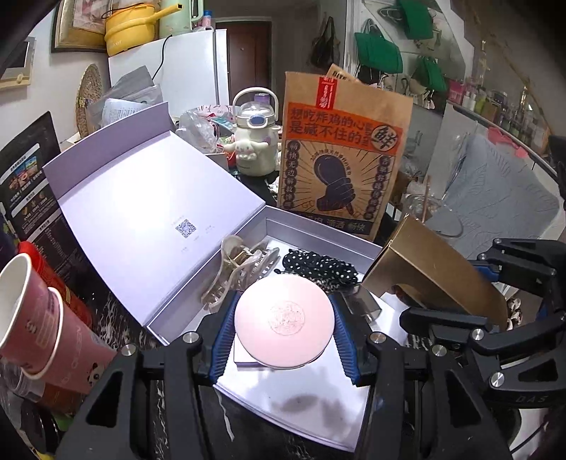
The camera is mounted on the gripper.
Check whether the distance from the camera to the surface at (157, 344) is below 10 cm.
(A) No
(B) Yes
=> A
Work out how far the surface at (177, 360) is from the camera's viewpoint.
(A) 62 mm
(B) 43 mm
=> A
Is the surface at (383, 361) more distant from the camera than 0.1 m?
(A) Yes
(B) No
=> B
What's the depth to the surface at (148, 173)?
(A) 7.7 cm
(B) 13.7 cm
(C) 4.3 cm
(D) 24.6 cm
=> D
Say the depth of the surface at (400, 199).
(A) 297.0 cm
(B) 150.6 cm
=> B
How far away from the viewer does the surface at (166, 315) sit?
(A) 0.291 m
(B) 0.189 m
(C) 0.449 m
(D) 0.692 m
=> B
